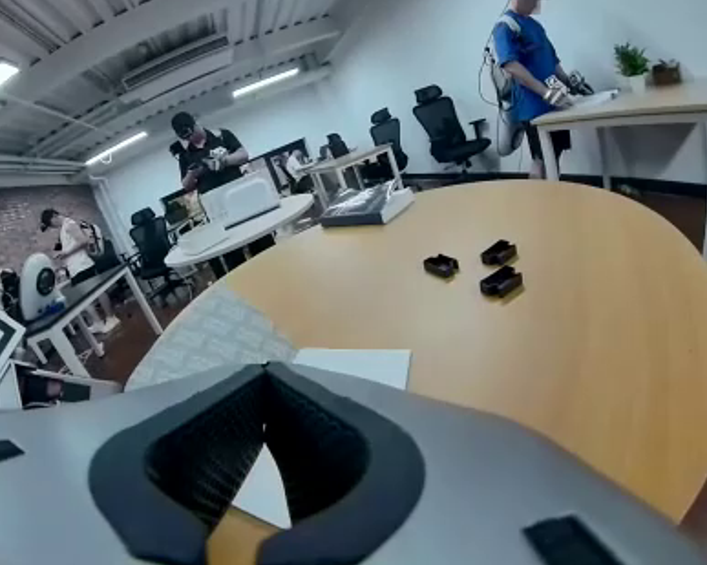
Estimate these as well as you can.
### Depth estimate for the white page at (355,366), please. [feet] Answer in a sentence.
The depth of the white page at (355,366) is 1.1 feet.

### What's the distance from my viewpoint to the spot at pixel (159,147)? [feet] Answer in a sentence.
The depth of the spot at pixel (159,147) is 11.8 feet.

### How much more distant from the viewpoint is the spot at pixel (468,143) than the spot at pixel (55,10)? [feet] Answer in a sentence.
The range offset of the spot at pixel (468,143) beyond the spot at pixel (55,10) is 7.1 feet.

